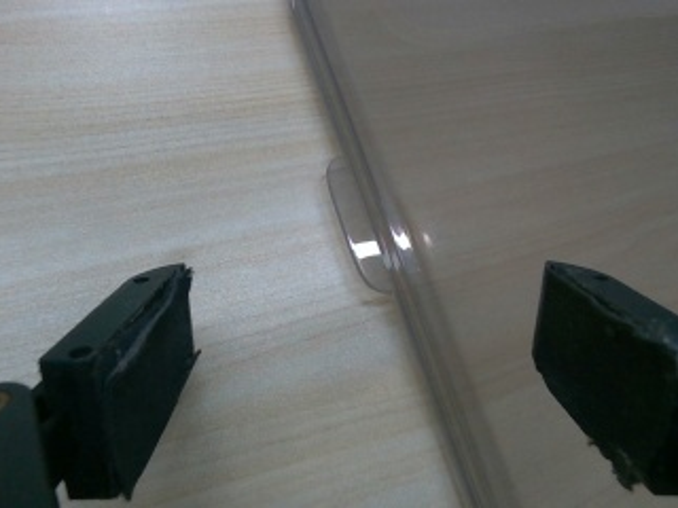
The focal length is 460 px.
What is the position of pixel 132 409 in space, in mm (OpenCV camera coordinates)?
(-32, 24, 70)

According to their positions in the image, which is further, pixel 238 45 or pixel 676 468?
pixel 238 45

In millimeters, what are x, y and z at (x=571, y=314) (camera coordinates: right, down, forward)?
(43, 11, 85)

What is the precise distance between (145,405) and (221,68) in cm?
13.2

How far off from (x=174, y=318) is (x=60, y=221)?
7.8cm

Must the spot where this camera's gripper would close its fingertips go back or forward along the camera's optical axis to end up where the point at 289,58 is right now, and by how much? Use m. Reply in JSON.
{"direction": "forward", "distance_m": 0.063}

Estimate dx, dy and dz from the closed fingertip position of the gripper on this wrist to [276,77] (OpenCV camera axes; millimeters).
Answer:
(-31, -73, 59)

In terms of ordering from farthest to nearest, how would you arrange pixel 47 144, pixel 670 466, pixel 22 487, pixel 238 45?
pixel 238 45 → pixel 47 144 → pixel 670 466 → pixel 22 487

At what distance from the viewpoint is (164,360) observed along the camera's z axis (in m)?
0.082

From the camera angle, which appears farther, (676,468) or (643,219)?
(643,219)

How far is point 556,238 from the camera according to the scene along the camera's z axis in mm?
181

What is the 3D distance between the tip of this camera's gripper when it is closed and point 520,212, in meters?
0.095

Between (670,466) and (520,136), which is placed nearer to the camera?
(670,466)

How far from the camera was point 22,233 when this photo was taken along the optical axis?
0.438 ft

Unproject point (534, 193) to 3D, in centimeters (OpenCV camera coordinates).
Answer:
(7.8, -2.4, 18.5)

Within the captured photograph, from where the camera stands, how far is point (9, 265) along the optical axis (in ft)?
0.426

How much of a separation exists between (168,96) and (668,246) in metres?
0.208

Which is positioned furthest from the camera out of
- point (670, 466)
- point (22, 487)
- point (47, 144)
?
point (47, 144)

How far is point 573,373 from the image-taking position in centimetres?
8.5

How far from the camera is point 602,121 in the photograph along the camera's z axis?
0.207 meters

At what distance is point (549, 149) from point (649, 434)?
0.490ft

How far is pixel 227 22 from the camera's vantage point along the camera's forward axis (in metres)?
0.174

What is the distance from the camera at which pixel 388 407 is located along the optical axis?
14.6 cm

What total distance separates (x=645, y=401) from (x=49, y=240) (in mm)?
151

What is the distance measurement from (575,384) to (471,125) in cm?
12.7

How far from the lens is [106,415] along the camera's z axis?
0.206 feet

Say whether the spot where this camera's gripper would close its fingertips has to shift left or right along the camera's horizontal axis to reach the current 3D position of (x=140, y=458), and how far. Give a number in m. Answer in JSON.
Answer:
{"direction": "left", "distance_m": 0.040}
